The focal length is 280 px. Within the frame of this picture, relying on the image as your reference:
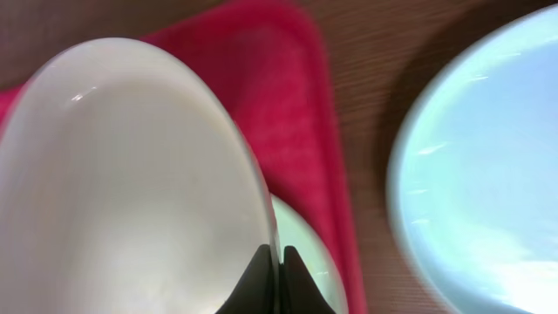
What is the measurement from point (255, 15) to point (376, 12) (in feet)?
0.27

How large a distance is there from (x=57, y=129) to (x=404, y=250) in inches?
8.59

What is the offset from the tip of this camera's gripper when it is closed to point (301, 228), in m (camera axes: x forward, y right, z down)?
(0.108, 0.018, 0.018)

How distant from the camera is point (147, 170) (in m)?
0.13

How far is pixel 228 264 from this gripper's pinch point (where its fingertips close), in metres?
0.03

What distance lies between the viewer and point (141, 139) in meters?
0.13

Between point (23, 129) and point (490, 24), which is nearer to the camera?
point (23, 129)

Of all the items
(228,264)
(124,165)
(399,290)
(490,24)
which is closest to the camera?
(228,264)

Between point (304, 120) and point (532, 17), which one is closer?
point (532, 17)

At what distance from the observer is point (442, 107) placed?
15.7 cm

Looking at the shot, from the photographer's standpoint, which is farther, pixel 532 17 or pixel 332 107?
pixel 332 107

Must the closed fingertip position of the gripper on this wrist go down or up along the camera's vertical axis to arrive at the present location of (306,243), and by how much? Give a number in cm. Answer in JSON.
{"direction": "down", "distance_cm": 2.9}

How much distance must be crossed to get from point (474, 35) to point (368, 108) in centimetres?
7.2

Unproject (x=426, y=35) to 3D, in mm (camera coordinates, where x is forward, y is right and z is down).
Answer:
(174, 93, -75)

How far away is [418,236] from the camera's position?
168 mm

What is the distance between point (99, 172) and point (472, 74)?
199 millimetres

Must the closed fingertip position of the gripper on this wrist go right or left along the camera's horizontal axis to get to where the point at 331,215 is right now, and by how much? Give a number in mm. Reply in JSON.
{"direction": "right", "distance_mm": 40}

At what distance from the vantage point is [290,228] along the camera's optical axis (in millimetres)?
207

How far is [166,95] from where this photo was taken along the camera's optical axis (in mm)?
123

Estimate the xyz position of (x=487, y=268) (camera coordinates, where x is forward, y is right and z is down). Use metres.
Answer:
(0.167, 0.126, 0.067)

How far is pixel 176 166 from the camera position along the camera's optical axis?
0.12 meters

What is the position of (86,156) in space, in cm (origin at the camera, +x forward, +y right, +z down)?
(14.0, -9.5, 0.0)

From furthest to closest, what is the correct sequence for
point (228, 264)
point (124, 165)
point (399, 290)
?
point (399, 290) → point (124, 165) → point (228, 264)

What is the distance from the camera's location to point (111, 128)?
0.440ft

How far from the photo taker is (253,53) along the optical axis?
21.1 cm

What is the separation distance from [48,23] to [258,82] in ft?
0.80

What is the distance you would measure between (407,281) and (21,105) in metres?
0.25
